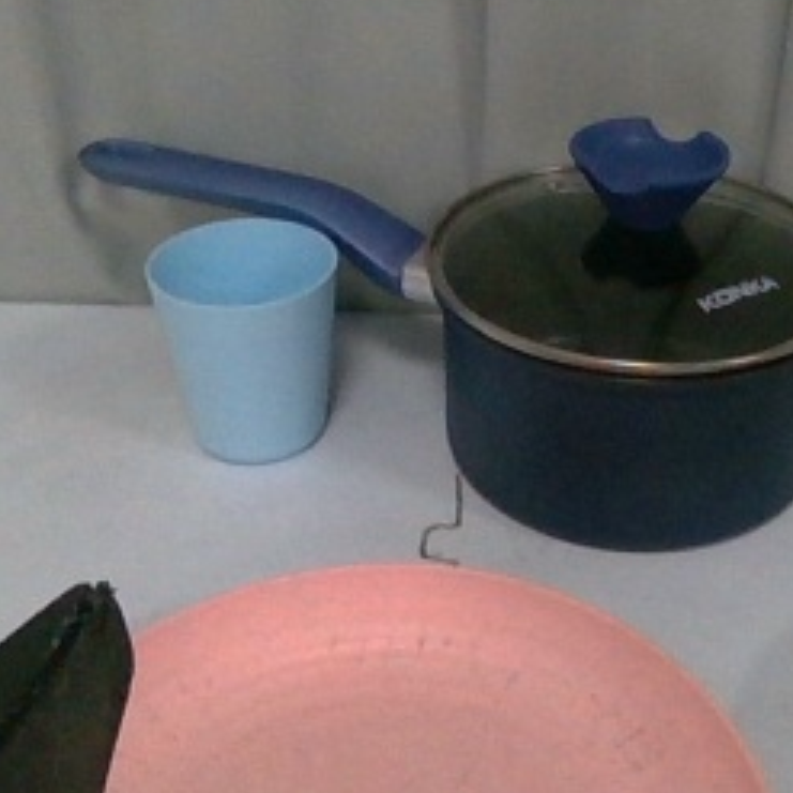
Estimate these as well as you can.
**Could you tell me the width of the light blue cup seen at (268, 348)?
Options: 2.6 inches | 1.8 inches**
2.6 inches

